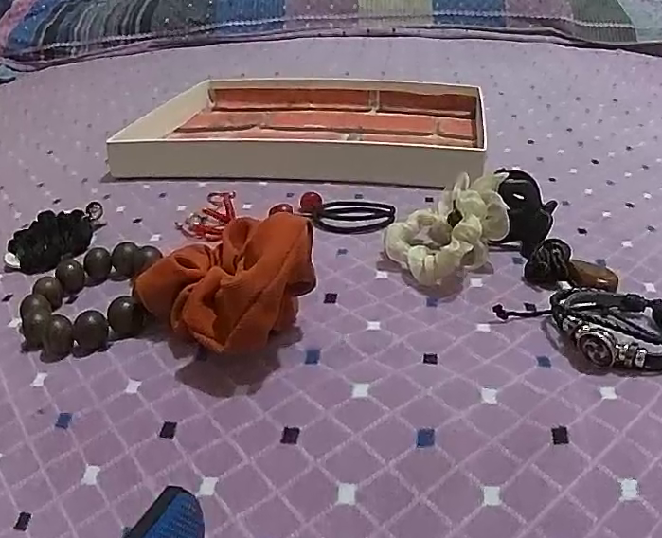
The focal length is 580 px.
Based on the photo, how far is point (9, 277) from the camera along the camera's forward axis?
0.367 metres

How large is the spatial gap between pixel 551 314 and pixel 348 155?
0.229 meters

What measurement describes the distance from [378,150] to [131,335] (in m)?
0.249

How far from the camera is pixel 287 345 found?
280 mm

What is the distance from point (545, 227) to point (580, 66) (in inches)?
30.75

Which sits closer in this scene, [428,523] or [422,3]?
[428,523]

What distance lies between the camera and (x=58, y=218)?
15.95 inches

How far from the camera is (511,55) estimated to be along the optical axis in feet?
3.390

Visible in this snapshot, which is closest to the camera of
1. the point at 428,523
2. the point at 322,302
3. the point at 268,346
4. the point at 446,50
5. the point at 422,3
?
the point at 428,523

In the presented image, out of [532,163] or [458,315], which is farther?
[532,163]

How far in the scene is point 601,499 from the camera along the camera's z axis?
188 mm

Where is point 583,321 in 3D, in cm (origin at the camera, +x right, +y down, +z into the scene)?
(12.0, 2.4, 26.0)

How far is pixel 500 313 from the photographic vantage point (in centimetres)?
28.6

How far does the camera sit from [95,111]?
2.598 ft

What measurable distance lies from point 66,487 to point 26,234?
24.0cm

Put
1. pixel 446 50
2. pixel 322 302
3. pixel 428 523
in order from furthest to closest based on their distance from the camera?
pixel 446 50, pixel 322 302, pixel 428 523

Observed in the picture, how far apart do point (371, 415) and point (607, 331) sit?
0.119 metres

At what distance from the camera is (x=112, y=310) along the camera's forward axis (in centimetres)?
28.9

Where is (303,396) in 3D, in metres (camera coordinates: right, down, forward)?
(-0.012, 0.054, 0.248)

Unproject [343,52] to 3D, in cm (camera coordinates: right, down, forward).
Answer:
(1.2, -40.4, 104.6)

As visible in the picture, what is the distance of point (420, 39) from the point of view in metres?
1.179

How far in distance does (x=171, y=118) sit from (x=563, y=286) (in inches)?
18.58

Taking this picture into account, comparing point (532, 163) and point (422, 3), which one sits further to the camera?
point (422, 3)
